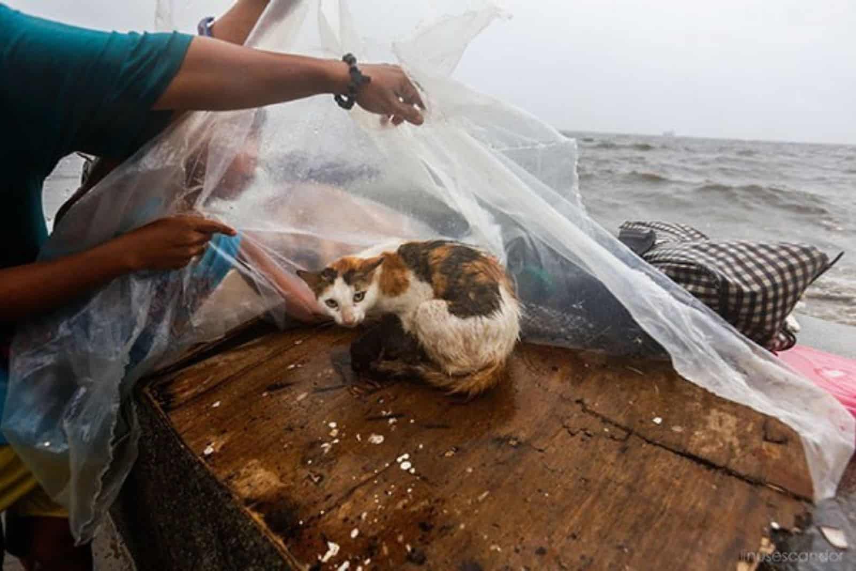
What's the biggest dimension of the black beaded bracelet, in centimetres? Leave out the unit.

6.7

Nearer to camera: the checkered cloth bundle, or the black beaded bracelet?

black beaded bracelet

